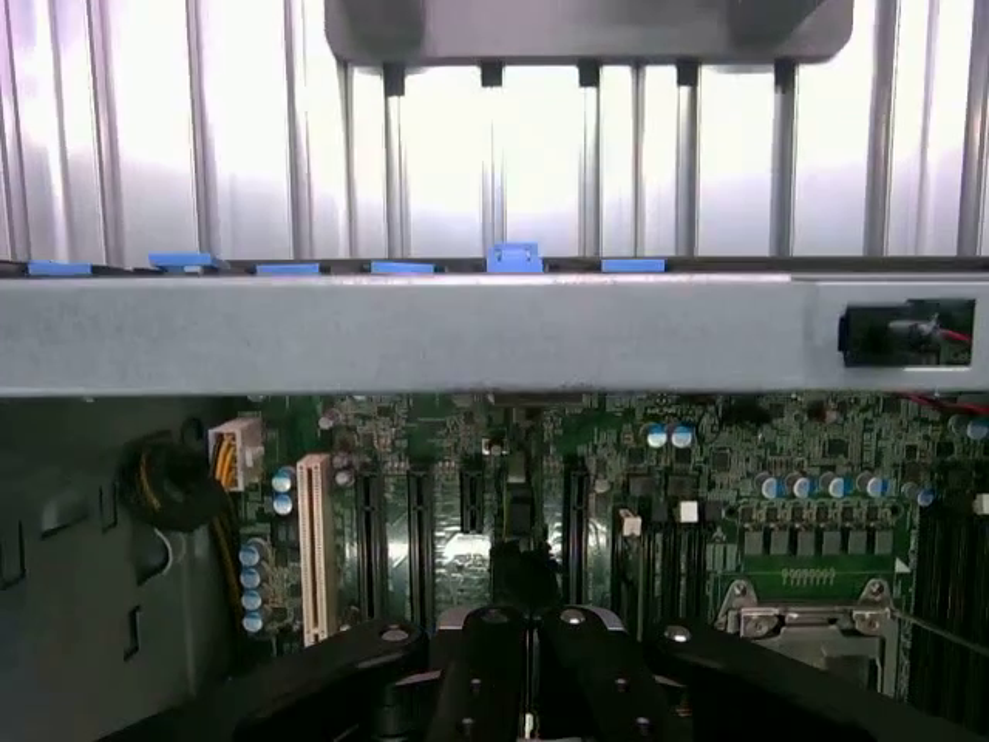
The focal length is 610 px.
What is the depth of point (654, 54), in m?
0.24
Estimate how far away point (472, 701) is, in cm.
8.0
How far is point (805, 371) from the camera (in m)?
0.09
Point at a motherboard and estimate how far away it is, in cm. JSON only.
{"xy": [761, 517], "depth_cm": 24.2}
